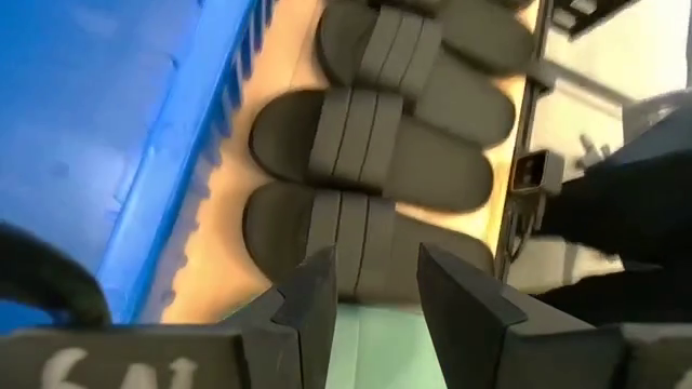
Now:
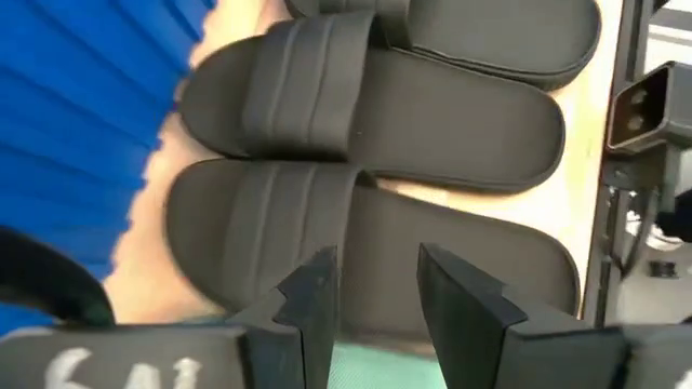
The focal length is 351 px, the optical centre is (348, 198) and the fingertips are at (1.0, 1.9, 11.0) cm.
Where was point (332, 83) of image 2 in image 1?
[376, 143]
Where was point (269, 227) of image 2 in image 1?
[337, 235]
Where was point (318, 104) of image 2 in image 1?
[367, 156]
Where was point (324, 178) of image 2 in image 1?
[374, 207]
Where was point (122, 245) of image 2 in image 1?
[190, 241]
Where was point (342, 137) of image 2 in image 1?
[382, 179]
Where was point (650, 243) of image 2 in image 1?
[526, 243]
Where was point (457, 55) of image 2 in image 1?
[439, 124]
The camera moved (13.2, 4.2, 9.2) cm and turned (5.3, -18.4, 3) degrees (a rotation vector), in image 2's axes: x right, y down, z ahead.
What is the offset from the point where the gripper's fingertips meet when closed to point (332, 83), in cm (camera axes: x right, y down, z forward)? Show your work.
In image 1: (376, 143)
Lens distortion: small
Without the rotation = (376, 143) rotated by (-5.3, 18.4, -3) degrees = (493, 168)
Disparity in x = 493 − 332 = 161 px
Pixels from centre = 493 − 348 = 145 px
Depth = (focal length × move right − pixels from centre × move ahead) / disparity = (351 × 13.2 − 145 × 9.2) / 161 = (4633.2 − 1334) / 161 = 3299.2 / 161 = 20.5 cm
Right of the camera = (x − centre x) × depth / focal length = (332 − 348) × 20.5 / 351 = -0.9 cm
Down from the camera = (y − centre y) × depth / focal length = (83 − 198) × 20.5 / 351 = -6.7 cm
Offset = (right, down, depth) − fingertips = (-0.9, -6.7, 20.5) − (1.0, 1.9, 11.0) = (-1.9, -8.6, 9.5) cm
Would the fingertips close on that exact spot? no
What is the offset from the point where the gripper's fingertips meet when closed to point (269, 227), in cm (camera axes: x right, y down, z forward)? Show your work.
In image 1: (337, 235)
Lens distortion: small
Without the rotation = (337, 235) rotated by (-5.3, 18.4, -3) degrees = (456, 268)
Disparity in x = 456 − 269 = 187 px
Pixels from centre = 456 − 348 = 108 px
Depth = (focal length × move right − pixels from centre × move ahead) / disparity = (351 × 13.2 − 108 × 9.2) / 187 = (4633.2 − 993.6) / 187 = 3639.6 / 187 = 19.5 cm
Right of the camera = (x − centre x) × depth / focal length = (269 − 348) × 19.5 / 351 = -4.4 cm
Down from the camera = (y − centre y) × depth / focal length = (227 − 198) × 19.5 / 351 = 1.6 cm
Offset = (right, down, depth) − fingertips = (-4.4, 1.6, 19.5) − (1.0, 1.9, 11.0) = (-5.4, -0.3, 8.5) cm
Would the fingertips close on that exact spot? no
